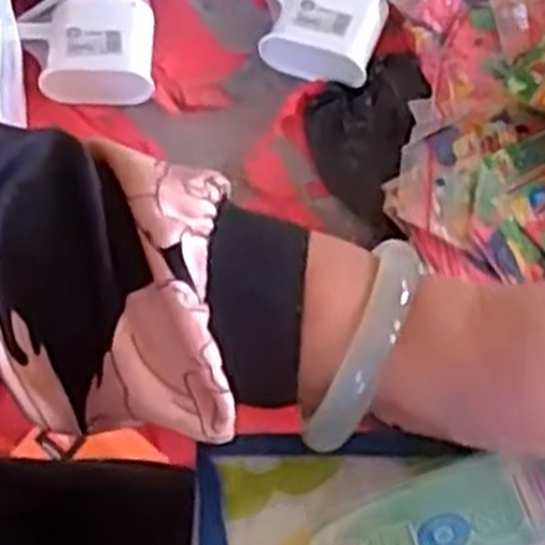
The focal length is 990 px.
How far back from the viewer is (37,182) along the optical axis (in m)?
0.322

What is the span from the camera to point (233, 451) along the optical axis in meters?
0.369

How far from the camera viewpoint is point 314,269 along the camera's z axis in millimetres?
323

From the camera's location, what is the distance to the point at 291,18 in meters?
0.954

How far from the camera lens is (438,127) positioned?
0.912 meters

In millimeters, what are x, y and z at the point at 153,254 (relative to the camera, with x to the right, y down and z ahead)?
(-36, -6, 304)

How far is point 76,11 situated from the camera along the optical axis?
37.16 inches

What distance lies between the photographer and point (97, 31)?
93.4cm

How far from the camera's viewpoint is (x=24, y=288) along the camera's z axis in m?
0.319

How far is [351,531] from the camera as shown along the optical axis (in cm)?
32.9

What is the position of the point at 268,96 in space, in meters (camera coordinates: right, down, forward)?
(-0.004, -0.173, 0.958)

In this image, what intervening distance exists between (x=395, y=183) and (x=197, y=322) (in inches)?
23.98

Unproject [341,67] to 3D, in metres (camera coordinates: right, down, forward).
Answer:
(0.067, -0.199, 0.952)
